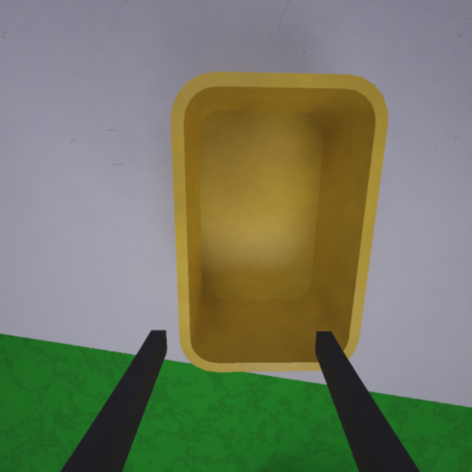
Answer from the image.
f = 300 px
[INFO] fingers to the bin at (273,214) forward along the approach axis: 11.2 centimetres
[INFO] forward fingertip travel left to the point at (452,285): 12.4 centimetres
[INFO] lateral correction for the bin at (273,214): Right
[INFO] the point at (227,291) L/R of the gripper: Left
